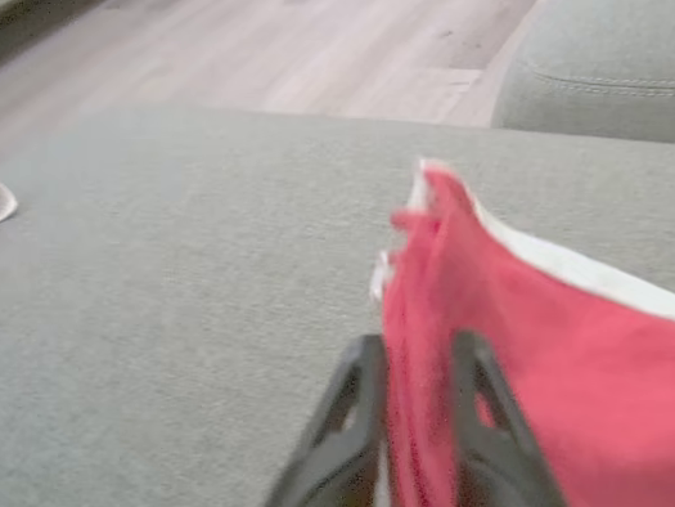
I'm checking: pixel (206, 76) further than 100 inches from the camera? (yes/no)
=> no
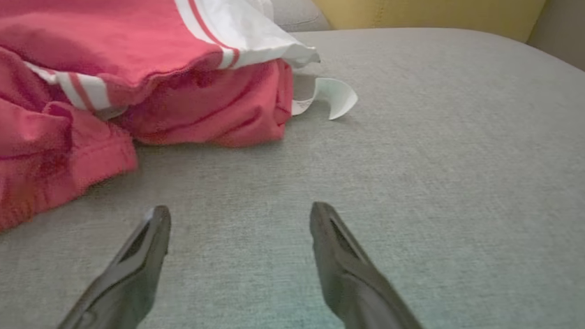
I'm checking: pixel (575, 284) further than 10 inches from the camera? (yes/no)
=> no
